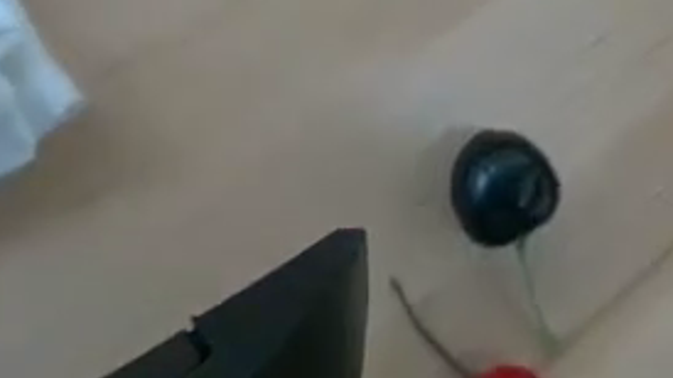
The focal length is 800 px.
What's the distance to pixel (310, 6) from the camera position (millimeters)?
171 mm.
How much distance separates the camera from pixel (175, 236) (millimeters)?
172 mm.
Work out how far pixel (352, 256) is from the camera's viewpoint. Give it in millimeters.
98 mm.
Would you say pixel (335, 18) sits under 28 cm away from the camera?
Yep.
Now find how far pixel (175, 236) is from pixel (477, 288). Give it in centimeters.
6.7 cm.
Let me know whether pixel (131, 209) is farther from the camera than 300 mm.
Nope.
